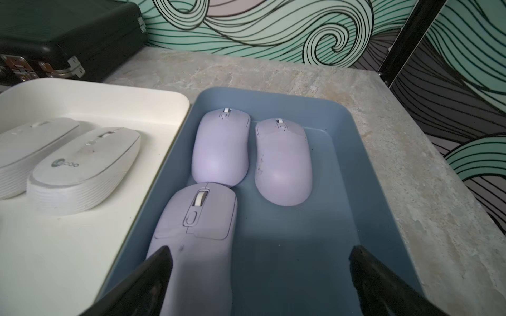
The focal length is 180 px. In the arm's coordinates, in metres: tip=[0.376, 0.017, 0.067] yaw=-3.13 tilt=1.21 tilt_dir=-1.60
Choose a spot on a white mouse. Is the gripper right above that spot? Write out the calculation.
White mouse: at (82, 169)
Going straight down, the gripper lands at: (247, 281)
Offset right in the picture ≈ -0.140 m
Offset up in the picture ≈ 0.063 m
Picture right, in the arm's axes = (cos(yaw), sin(yaw)) = (cos(-3.13), sin(-3.13)) = (-1.000, -0.012)
Picture up, in the arm's axes = (-sin(yaw), cos(yaw)) = (0.012, -1.000)
Move = offset right × picture right + offset up × picture up = -0.140 × (-1.000, -0.012) + 0.063 × (0.012, -1.000) = (0.141, -0.061) m
Target = tip + move = (0.376, 0.017) + (0.141, -0.061) = (0.517, -0.044) m
Distance to move = √(0.141² + (-0.061)²) = 0.154 m
Lined up (within 0.02 m)? 0.154 ≥ 0.02, so no
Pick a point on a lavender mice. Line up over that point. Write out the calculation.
Lavender mice: at (222, 147)
Going straight down, the gripper lands at: (247, 281)
Offset right in the picture ≈ -0.032 m
Offset up in the picture ≈ 0.099 m
Picture right, in the arm's axes = (cos(yaw), sin(yaw)) = (cos(-3.13), sin(-3.13)) = (-1.000, -0.012)
Picture up, in the arm's axes = (-sin(yaw), cos(yaw)) = (0.012, -1.000)
Move = offset right × picture right + offset up × picture up = -0.032 × (-1.000, -0.012) + 0.099 × (0.012, -1.000) = (0.033, -0.099) m
Target = tip + move = (0.376, 0.017) + (0.033, -0.099) = (0.409, -0.082) m
Distance to move = √(0.033² + (-0.099)²) = 0.104 m
Lined up before moving (within 0.02 m)? 0.104 ≥ 0.02, so no
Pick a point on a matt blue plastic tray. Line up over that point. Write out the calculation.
Matt blue plastic tray: at (301, 246)
Going straight down, the gripper lands at: (247, 281)
Offset right in the picture ≈ 0.047 m
Offset up in the picture ≈ 0.026 m
Picture right, in the arm's axes = (cos(yaw), sin(yaw)) = (cos(-3.13), sin(-3.13)) = (-1.000, -0.012)
Picture up, in the arm's axes = (-sin(yaw), cos(yaw)) = (0.012, -1.000)
Move = offset right × picture right + offset up × picture up = 0.047 × (-1.000, -0.012) + 0.026 × (0.012, -1.000) = (-0.047, -0.027) m
Target = tip + move = (0.376, 0.017) + (-0.047, -0.027) = (0.329, -0.010) m
Distance to move = √((-0.047)² + (-0.027)²) = 0.054 m
Lined up before moving (within 0.02 m)? 0.054 ≥ 0.02, so no
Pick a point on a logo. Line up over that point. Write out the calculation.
Logo: at (63, 162)
Going straight down, the gripper lands at: (247, 281)
Offset right in the picture ≈ -0.156 m
Offset up in the picture ≈ 0.067 m
Picture right, in the arm's axes = (cos(yaw), sin(yaw)) = (cos(-3.13), sin(-3.13)) = (-1.000, -0.012)
Picture up, in the arm's axes = (-sin(yaw), cos(yaw)) = (0.012, -1.000)
Move = offset right × picture right + offset up × picture up = -0.156 × (-1.000, -0.012) + 0.067 × (0.012, -1.000) = (0.157, -0.065) m
Target = tip + move = (0.376, 0.017) + (0.157, -0.065) = (0.533, -0.048) m
Distance to move = √(0.157² + (-0.065)²) = 0.170 m
Lined up before moving (within 0.02 m)? 0.170 ≥ 0.02, so no
